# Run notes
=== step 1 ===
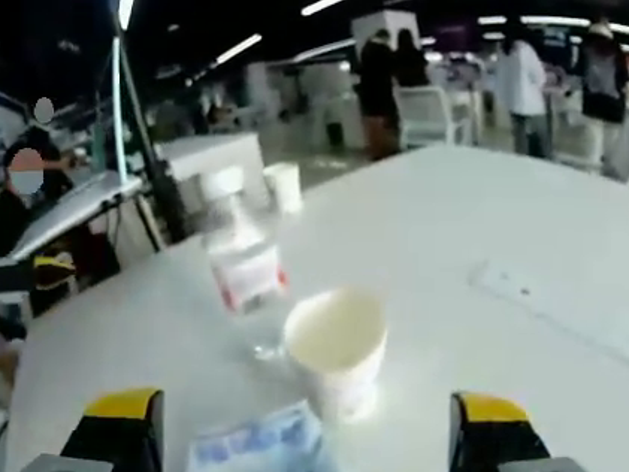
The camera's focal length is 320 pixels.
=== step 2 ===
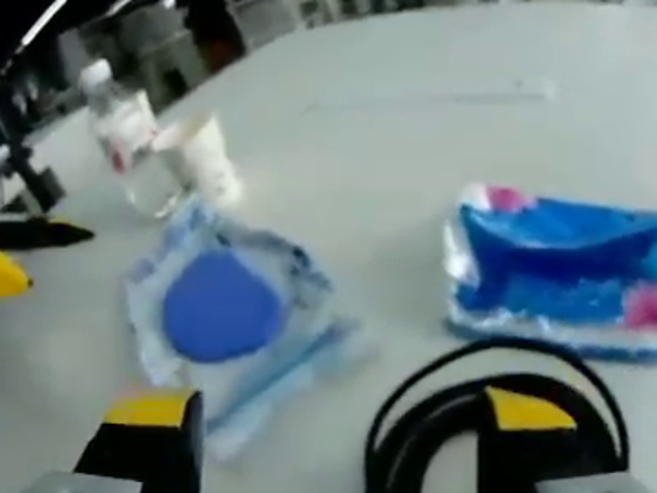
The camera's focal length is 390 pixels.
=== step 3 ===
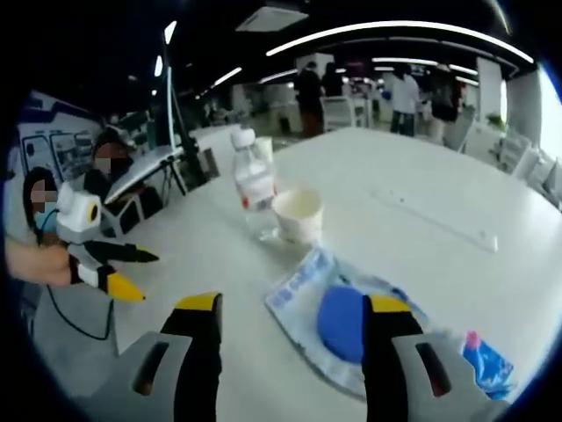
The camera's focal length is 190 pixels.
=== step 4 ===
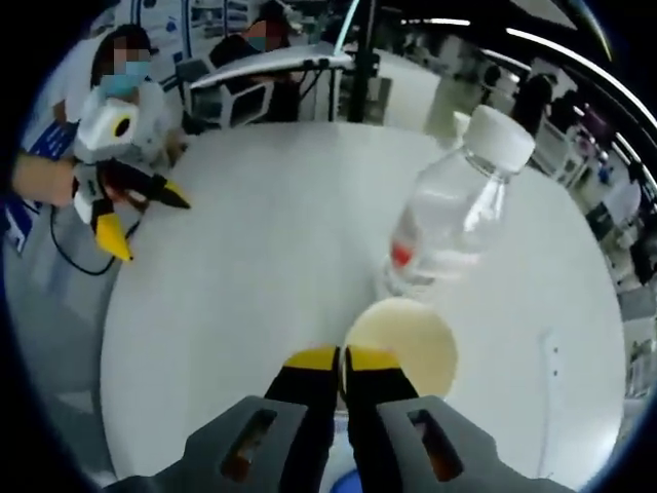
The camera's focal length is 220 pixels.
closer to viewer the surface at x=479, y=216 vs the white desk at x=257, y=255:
The surface at x=479, y=216
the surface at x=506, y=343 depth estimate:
18 cm
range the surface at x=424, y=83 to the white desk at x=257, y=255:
180 cm
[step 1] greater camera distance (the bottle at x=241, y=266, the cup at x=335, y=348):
The bottle
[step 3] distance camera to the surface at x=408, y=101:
174 cm
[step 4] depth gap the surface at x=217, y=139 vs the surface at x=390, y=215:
9 cm
